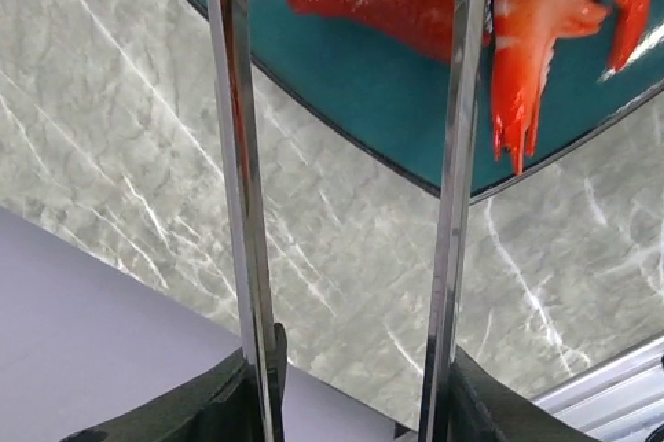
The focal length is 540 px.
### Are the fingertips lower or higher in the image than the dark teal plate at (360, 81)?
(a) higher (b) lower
b

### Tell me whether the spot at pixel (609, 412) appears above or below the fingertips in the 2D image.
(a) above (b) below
b

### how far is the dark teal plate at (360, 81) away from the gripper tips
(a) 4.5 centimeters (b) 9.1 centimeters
b

